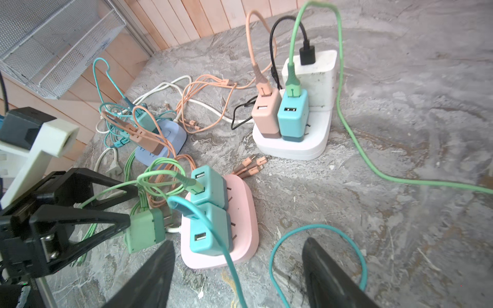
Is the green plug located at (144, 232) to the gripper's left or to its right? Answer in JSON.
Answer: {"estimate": "left"}
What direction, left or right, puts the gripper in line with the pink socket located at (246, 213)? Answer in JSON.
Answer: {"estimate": "right"}
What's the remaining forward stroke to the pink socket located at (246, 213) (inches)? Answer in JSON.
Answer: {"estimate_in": 3}
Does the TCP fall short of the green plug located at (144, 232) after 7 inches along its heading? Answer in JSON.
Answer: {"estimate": false}
